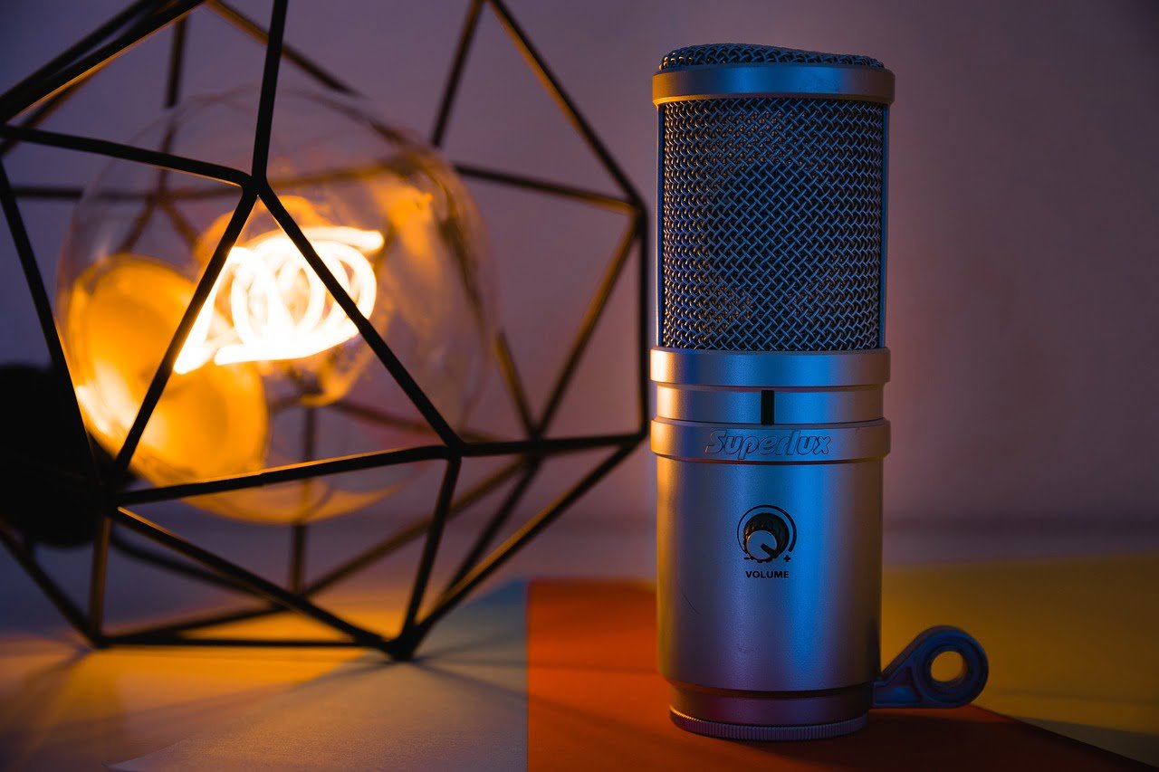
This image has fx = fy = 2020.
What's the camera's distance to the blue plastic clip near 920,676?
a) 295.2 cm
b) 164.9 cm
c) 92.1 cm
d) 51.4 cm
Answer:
d
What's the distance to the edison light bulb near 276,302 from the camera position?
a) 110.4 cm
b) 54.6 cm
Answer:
b
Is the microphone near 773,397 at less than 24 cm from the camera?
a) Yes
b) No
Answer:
b
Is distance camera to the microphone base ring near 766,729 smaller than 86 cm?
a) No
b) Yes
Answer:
b
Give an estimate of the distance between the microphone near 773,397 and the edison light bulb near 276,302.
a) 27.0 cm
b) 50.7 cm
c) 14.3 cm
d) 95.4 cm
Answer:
c
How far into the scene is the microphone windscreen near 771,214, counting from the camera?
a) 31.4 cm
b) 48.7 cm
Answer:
b
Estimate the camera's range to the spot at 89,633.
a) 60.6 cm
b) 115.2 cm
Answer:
a
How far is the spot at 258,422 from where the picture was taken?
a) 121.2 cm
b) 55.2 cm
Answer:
b
